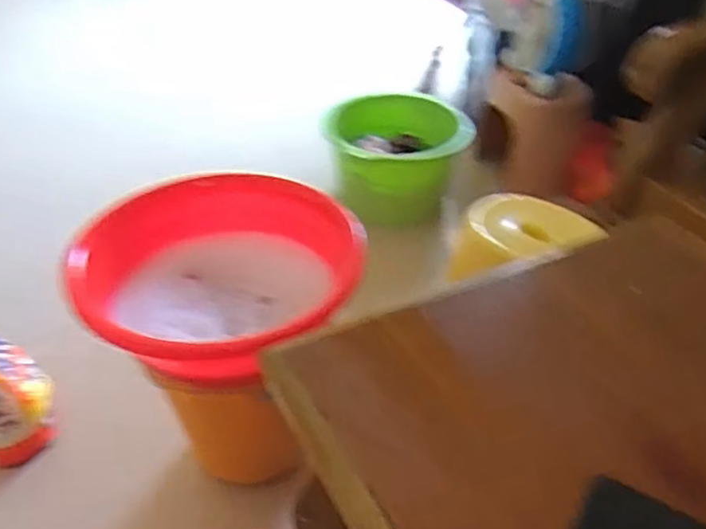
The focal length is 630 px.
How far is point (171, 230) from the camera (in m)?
0.780
